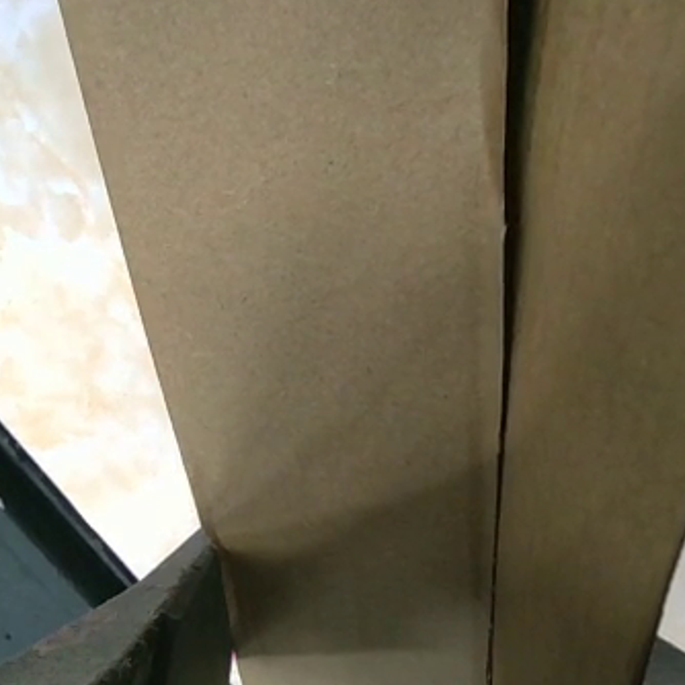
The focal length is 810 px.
The left/right gap between the gripper fingers and the cardboard at (292,81) measures 0.006 m left.
